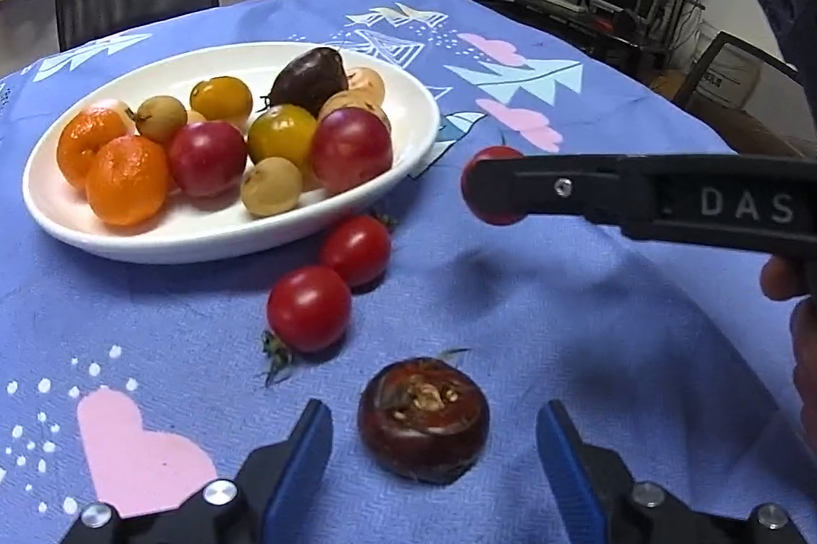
Toward the dark brown round fruit near <424, 419>, how far does the tomato near <501, 220> need to go in each camera direction: left/right, up/down, forward/back? (Unit: centimetres) Positive means right and down and forward. [-2.4, +6.0, -1.8]
Is the dark brown round fruit near <424, 419> under 2.3 cm wide? No
